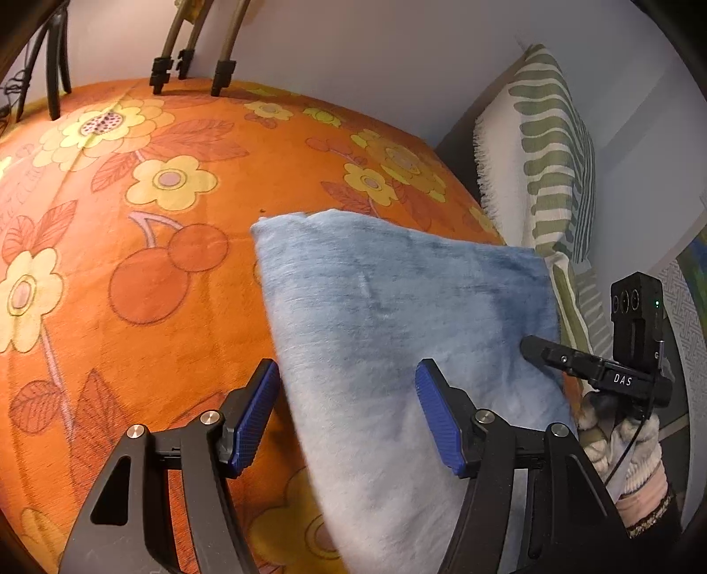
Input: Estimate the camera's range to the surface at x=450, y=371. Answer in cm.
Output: The camera sees the surface at x=450, y=371 at a depth of 13.8cm.
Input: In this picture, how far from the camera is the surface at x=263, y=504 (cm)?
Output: In camera coordinates, the surface at x=263, y=504 has a depth of 8.0cm.
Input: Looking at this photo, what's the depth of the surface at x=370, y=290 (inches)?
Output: The camera is separated from the surface at x=370, y=290 by 5.2in.
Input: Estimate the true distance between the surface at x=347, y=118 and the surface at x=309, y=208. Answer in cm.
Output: A straight line from the surface at x=347, y=118 to the surface at x=309, y=208 would be 25.1cm long.
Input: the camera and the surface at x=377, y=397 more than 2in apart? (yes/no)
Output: Yes.
